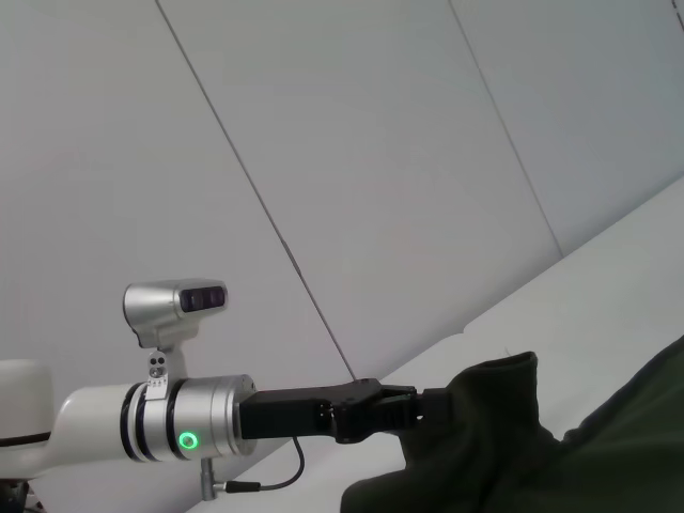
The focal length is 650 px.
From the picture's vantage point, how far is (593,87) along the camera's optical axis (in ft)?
3.373

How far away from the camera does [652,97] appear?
1.066m

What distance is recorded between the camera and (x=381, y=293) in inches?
35.90

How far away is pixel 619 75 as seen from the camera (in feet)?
3.419

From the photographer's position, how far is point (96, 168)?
0.781 metres

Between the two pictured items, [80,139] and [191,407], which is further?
[80,139]

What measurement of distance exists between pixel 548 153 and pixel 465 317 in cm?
29.0

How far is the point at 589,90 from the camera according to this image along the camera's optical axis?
1.025 metres

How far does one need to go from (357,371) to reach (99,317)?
343mm

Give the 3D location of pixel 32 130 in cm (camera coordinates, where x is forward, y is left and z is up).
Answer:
(75.6, 36.4, 14.8)

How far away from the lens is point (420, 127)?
92.8 centimetres

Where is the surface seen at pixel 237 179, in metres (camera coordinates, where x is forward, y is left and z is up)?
(0.840, 0.143, 0.104)

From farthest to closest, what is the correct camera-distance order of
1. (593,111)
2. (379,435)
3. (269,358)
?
(593,111) → (269,358) → (379,435)

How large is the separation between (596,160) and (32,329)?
84.6 cm

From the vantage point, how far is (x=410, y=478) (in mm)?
479

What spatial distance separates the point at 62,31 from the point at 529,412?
66.2cm

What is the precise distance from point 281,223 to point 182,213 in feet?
0.422

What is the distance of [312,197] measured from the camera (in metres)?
0.876

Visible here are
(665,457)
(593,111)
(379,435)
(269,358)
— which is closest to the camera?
(665,457)

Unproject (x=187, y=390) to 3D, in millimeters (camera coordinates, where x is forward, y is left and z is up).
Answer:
(473, 117, -96)

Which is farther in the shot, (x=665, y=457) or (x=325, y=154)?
(x=325, y=154)

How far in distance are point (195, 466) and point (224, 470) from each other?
38 millimetres
